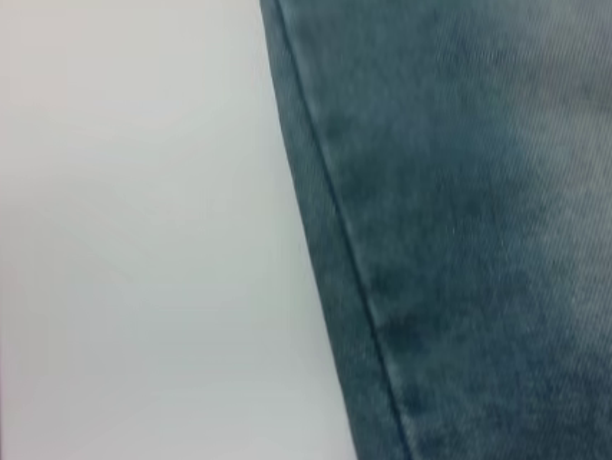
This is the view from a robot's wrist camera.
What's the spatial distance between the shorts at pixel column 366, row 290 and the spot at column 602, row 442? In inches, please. 2.7
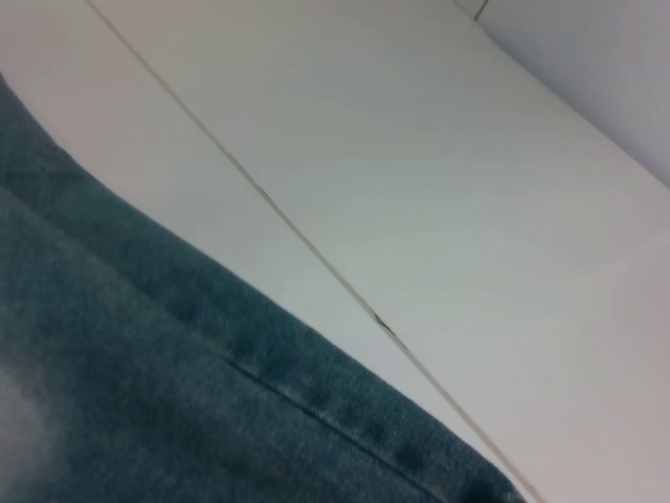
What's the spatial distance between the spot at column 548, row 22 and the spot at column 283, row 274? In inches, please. 18.9
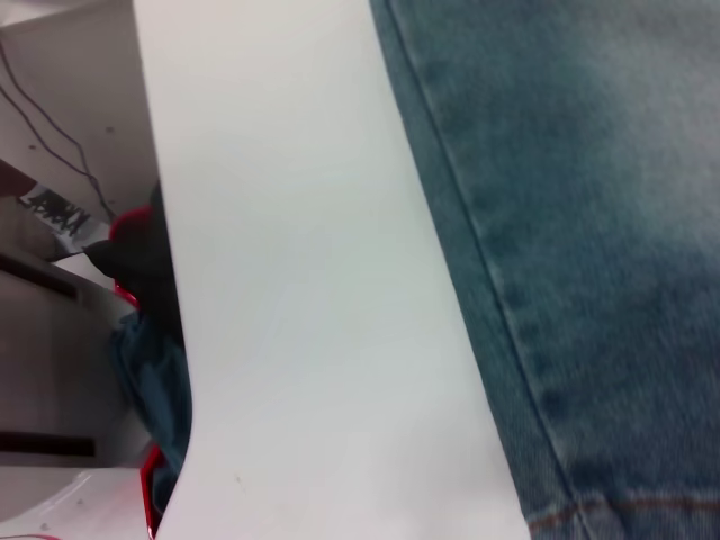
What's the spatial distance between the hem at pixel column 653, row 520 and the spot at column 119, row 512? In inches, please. 23.3
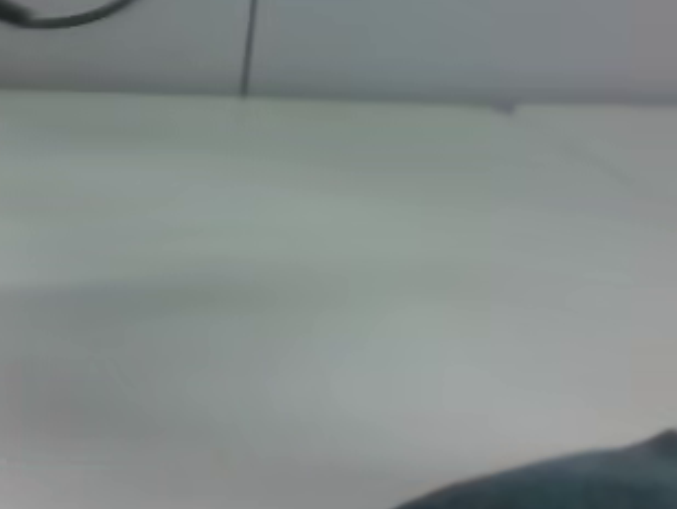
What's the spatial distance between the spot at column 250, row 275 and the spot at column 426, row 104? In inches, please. 15.9
